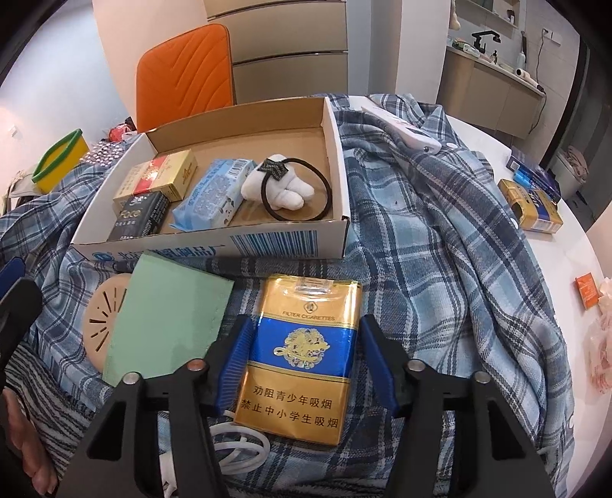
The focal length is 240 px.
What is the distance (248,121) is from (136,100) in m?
0.570

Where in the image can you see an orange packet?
[587,291]

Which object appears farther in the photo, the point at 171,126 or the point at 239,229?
the point at 171,126

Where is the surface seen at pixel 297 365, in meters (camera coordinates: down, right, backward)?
(0.051, -0.004, -0.103)

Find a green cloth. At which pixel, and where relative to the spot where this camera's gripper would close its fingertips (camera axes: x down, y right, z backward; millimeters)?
(165, 322), offset (3, -87, 8)

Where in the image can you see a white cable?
[237, 444]

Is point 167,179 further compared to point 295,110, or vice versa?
point 295,110

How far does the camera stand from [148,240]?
12.7 cm

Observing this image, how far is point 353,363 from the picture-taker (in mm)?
114

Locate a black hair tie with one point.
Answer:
(283,188)

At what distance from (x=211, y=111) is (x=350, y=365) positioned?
284mm

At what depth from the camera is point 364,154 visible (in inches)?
8.18

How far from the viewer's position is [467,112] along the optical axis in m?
0.866

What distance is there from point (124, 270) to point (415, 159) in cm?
25.8

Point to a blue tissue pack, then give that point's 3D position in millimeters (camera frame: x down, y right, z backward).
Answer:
(214,195), at (-46, -67, -160)

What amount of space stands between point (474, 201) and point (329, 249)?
11.8 centimetres

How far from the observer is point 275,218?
6.31 inches

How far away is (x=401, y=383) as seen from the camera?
67 millimetres

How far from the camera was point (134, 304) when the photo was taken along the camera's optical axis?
119 mm

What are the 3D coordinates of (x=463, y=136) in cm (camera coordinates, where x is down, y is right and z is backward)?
(-17.2, 22.1, -24.2)

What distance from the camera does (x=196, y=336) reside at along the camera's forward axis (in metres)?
0.124

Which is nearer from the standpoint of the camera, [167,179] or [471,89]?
[167,179]

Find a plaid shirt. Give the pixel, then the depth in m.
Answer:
(440,238), 0.151 m
